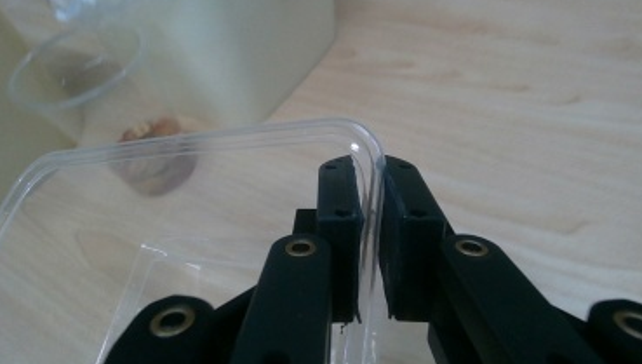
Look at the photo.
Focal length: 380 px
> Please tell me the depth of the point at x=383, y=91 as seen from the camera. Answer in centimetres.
28.1 cm
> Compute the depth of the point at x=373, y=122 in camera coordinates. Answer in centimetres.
26.6 cm
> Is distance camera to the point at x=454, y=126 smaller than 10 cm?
No
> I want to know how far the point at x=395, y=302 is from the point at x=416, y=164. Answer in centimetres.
17.0 cm
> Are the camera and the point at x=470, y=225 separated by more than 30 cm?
No
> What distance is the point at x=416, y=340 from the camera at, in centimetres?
18.1 cm
